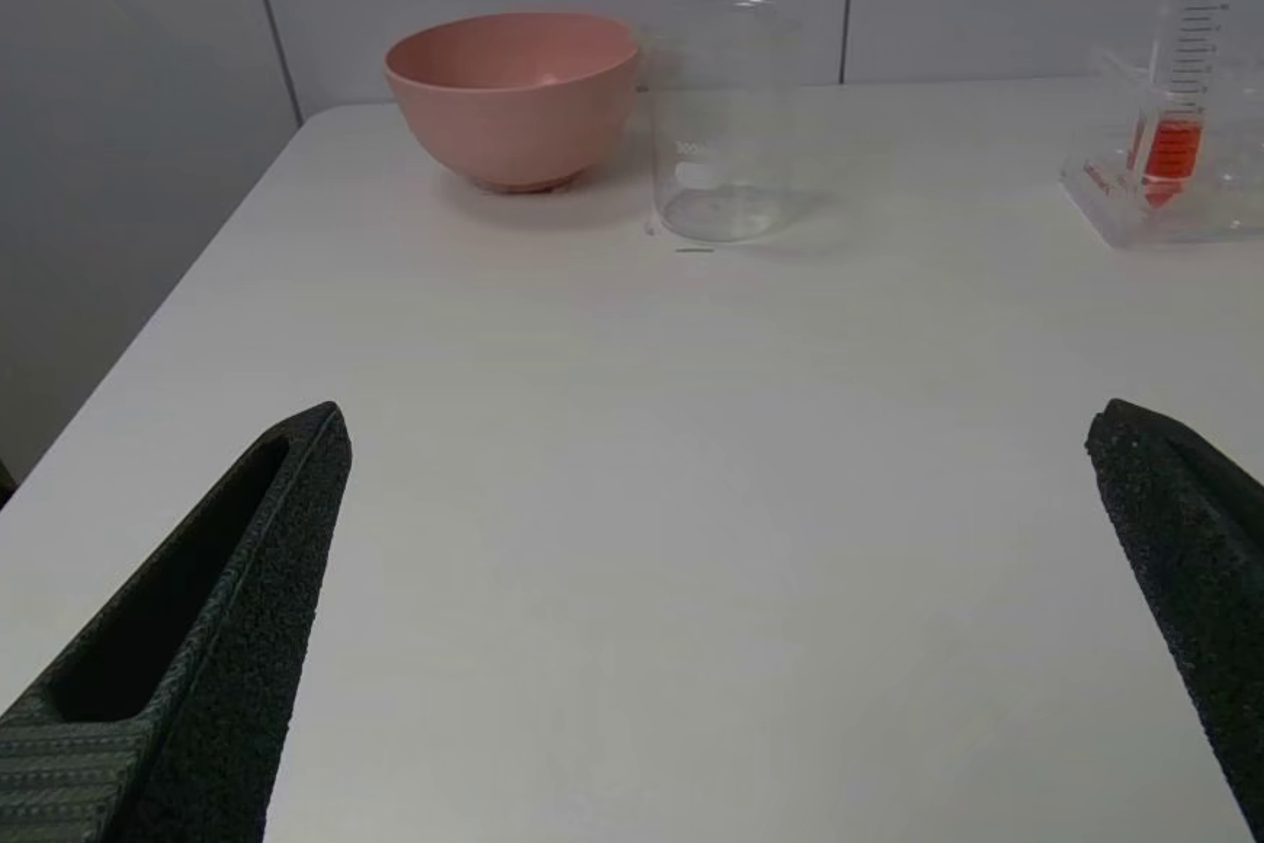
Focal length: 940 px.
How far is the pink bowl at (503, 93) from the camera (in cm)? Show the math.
Real size ~ 12.7 cm
Opposite edges: (398, 102), (632, 102)
Apparent size = 632 - 398 = 234 px
Depth = focal length * real size / apparent size = 940 * 12.7 / 234 = 51.0 cm
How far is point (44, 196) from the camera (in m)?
0.751
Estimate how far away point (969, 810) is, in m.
0.255
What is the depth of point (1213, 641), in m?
0.094
